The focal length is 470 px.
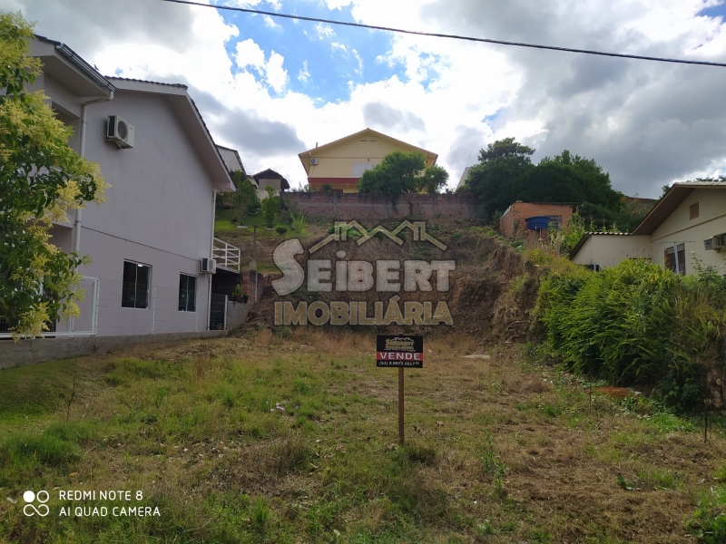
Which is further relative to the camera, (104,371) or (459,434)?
(104,371)

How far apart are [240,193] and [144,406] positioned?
67.8ft

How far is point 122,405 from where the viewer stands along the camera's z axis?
5.84 m

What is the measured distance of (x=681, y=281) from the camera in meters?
7.87

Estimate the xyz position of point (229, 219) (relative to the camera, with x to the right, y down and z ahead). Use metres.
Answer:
(-7.04, -2.74, 24.69)

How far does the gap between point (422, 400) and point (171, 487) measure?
4278mm

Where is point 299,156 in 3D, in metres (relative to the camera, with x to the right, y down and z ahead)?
(-4.70, -8.62, 34.97)

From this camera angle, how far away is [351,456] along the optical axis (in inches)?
172

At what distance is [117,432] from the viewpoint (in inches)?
191

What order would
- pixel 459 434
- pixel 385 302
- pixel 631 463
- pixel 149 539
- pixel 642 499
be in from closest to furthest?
1. pixel 149 539
2. pixel 642 499
3. pixel 631 463
4. pixel 459 434
5. pixel 385 302

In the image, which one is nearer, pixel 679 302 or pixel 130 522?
pixel 130 522

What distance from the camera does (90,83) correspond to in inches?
336

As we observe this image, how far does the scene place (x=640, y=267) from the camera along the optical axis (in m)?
8.76

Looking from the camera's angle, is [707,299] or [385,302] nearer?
[707,299]

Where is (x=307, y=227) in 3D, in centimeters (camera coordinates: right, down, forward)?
(-282, -227, 2372)

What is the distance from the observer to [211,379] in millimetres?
7496

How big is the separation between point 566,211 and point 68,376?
18257 millimetres

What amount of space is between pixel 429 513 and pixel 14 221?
11.9ft

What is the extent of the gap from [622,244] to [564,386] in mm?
8097

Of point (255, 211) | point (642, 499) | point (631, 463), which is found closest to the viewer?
point (642, 499)

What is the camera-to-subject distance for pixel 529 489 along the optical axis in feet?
12.6

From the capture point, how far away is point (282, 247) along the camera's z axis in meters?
21.1

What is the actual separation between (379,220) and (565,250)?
1035 cm
